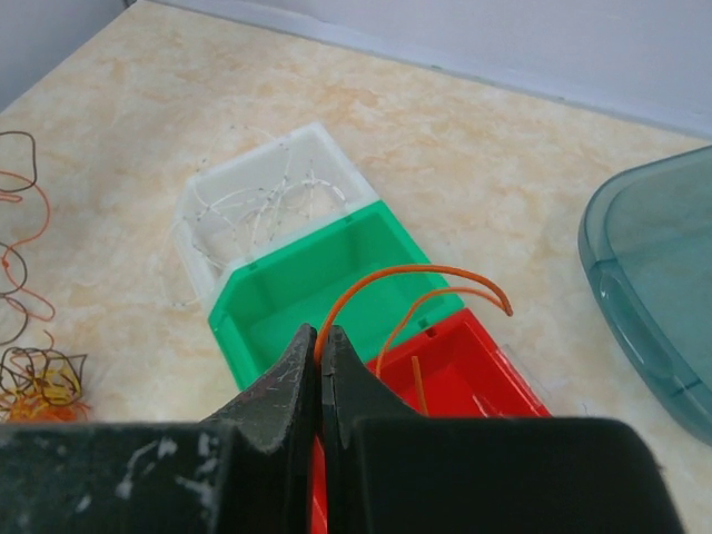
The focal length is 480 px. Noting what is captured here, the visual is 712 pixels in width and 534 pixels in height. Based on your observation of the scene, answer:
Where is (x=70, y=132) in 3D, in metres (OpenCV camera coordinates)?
(-0.372, -0.175, 0.608)

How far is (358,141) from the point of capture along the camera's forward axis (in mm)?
566

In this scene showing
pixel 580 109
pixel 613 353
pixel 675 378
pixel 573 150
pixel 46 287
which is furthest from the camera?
pixel 580 109

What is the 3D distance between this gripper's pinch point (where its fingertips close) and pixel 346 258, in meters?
0.293

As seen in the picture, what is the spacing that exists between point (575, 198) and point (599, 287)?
169 millimetres

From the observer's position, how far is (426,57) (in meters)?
0.638

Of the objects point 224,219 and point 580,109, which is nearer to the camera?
point 224,219

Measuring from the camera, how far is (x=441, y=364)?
0.401 m

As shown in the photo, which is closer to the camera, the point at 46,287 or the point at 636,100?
the point at 46,287

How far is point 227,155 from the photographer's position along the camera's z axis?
568 mm

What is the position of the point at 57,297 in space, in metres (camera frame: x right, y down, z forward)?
(-0.306, 0.031, 0.476)

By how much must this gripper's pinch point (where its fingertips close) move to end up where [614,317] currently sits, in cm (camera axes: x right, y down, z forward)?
(19.8, 1.5, 20.7)

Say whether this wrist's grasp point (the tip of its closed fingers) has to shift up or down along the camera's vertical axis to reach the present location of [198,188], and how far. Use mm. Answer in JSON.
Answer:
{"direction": "up", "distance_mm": 96}

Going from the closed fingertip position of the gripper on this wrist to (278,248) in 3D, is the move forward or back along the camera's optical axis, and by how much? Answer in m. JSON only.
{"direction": "forward", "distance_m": 0.248}

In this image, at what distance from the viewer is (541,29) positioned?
55.8cm

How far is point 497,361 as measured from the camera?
33.5 centimetres

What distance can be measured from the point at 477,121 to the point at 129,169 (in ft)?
1.373

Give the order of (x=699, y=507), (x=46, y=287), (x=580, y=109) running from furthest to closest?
(x=580, y=109)
(x=46, y=287)
(x=699, y=507)

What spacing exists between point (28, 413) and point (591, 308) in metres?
0.501

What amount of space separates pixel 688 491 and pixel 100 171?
653 millimetres

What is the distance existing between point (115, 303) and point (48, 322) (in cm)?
6.8

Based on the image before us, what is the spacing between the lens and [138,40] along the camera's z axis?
0.707m

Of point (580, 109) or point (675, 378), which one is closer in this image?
point (675, 378)

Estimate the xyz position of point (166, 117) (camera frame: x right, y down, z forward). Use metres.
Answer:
(-0.246, -0.194, 0.612)

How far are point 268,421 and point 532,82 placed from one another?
624 mm

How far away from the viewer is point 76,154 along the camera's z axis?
0.585 metres

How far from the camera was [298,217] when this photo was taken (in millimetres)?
507
